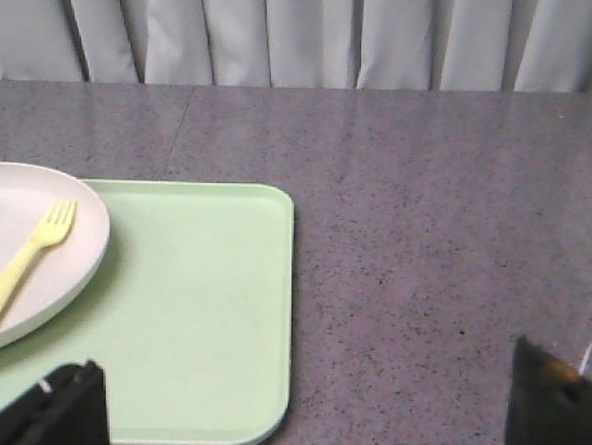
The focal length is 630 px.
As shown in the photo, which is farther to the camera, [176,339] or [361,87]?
[361,87]

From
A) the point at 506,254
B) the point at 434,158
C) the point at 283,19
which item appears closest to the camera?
the point at 506,254

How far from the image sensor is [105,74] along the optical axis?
759mm

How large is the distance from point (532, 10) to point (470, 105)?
11.7 cm

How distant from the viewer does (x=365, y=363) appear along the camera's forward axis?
40.3cm

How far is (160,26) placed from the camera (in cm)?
72.6

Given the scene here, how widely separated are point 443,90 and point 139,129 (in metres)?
0.356

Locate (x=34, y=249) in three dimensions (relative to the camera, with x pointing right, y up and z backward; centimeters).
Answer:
(-19.9, -2.1, -48.4)

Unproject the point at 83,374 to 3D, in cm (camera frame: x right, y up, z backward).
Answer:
(-3.6, -2.5, -10.6)

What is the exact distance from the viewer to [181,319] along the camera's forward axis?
42.9 centimetres

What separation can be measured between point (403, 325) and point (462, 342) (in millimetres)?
40

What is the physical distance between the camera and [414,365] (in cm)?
40.3

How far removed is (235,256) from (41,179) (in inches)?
7.53

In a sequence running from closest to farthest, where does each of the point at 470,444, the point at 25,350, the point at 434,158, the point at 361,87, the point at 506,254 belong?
the point at 470,444 → the point at 25,350 → the point at 506,254 → the point at 434,158 → the point at 361,87

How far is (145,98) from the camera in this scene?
723 millimetres

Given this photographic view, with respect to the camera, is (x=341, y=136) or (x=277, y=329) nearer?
(x=277, y=329)

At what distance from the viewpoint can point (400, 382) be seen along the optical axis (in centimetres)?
39.1

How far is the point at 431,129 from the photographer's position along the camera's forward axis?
2.225ft

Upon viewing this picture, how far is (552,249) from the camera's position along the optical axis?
50.6 cm

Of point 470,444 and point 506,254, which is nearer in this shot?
point 470,444

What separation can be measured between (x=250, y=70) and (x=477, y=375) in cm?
47.6

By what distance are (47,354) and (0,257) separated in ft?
0.378

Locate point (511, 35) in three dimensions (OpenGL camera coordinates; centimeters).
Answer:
(24.3, 21.1, -72.5)
